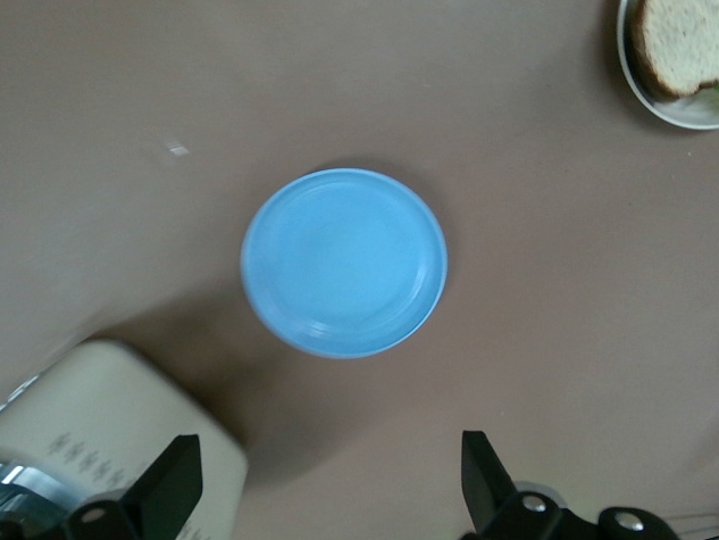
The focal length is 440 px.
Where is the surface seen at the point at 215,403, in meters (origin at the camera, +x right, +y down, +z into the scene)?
(-0.170, 0.156, 0.515)

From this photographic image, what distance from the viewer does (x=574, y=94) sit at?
15.98 inches

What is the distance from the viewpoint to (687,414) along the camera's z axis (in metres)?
0.547

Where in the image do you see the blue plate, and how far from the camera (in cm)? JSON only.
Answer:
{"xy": [344, 263], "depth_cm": 45.1}

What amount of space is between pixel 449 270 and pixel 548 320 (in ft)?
0.435

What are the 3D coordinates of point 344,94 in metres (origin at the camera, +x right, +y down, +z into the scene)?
(-0.013, -0.158, 0.399)

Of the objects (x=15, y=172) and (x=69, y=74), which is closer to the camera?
(x=69, y=74)

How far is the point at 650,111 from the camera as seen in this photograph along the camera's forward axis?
414mm

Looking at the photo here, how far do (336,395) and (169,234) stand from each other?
25.7cm

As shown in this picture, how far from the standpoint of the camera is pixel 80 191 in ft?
1.380

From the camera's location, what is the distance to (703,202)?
447 mm

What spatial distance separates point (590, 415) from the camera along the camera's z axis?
54.2cm

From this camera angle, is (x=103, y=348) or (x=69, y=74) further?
(x=103, y=348)

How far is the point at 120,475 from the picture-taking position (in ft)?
1.206

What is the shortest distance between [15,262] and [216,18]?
31.3 cm

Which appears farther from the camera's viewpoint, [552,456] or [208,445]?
[552,456]

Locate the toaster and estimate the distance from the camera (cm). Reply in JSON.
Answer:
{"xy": [110, 442], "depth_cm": 37.9}

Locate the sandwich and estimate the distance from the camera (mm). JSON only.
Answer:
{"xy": [676, 44], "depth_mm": 376}

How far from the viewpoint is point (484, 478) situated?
11.9 centimetres

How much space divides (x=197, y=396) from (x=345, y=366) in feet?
0.583
